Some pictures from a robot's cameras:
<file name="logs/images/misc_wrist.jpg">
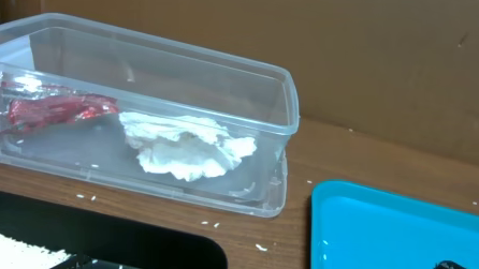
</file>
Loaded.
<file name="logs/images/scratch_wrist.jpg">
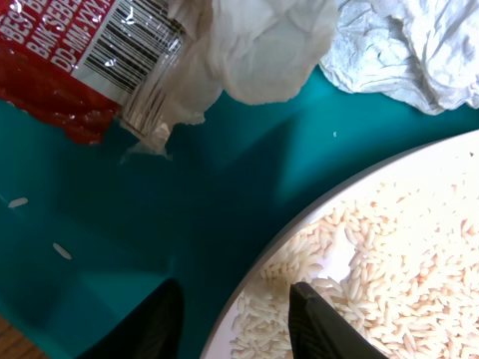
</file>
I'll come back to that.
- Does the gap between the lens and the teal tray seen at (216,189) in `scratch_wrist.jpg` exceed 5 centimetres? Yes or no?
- Yes
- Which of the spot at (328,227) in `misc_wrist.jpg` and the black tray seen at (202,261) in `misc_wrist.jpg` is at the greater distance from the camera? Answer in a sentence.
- The more distant is the spot at (328,227) in `misc_wrist.jpg`.
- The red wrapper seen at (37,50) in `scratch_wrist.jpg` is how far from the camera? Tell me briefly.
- Close to 6.3 centimetres.
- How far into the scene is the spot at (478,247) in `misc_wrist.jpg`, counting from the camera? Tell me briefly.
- Around 37.9 centimetres.
